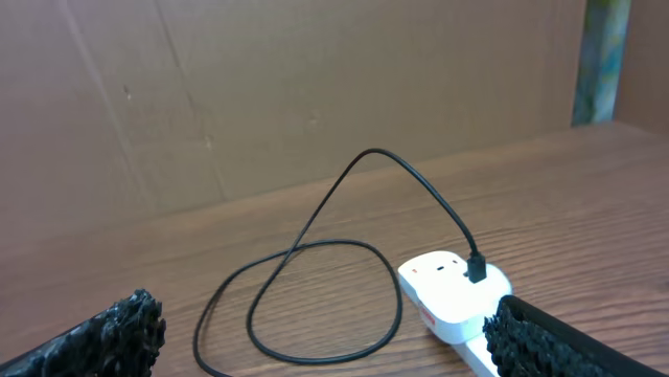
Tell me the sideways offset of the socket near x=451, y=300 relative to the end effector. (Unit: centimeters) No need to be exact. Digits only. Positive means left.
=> -9
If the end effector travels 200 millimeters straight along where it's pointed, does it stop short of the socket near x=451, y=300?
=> no
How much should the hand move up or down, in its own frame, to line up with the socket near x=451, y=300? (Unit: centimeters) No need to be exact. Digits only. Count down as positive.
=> 11
